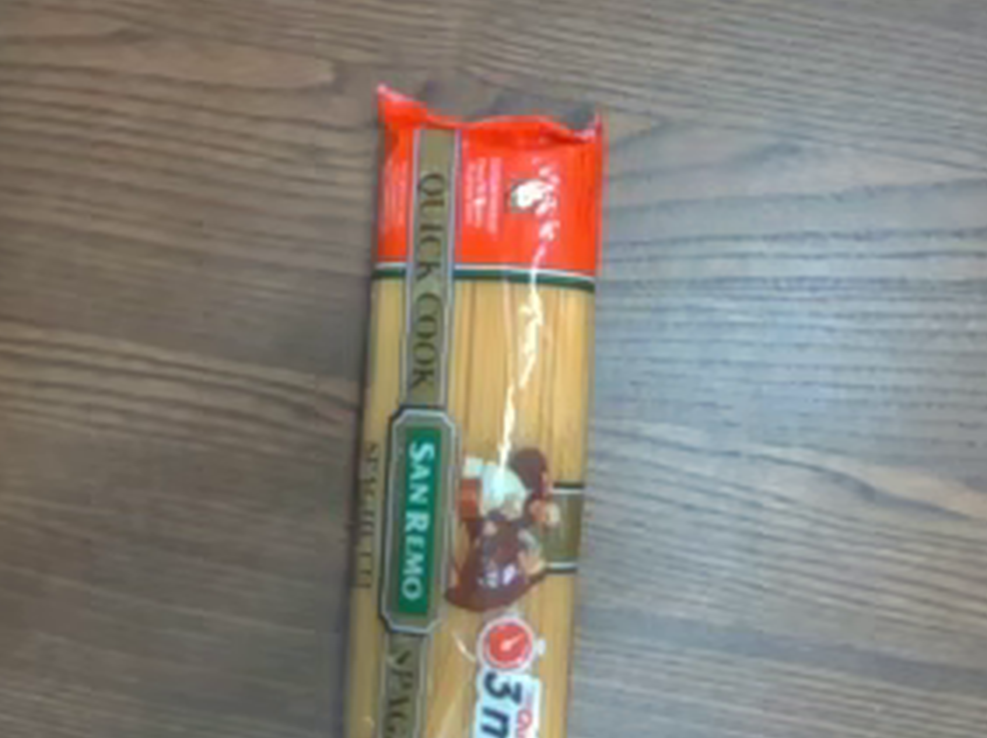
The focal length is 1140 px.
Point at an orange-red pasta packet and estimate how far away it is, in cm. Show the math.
Location: (488, 222)
Edge pixels: (358, 521), (578, 533)
Apparent span = √((578 - 358)² + (533 - 521)²) = 220 px
Physical span ≈ 8.1 cm
Depth = focal length × physical span / apparent span = 1140 × 8.1 / 220 = 42.0 cm
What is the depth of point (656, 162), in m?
0.451
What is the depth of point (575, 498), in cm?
42.5
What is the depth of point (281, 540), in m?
0.442
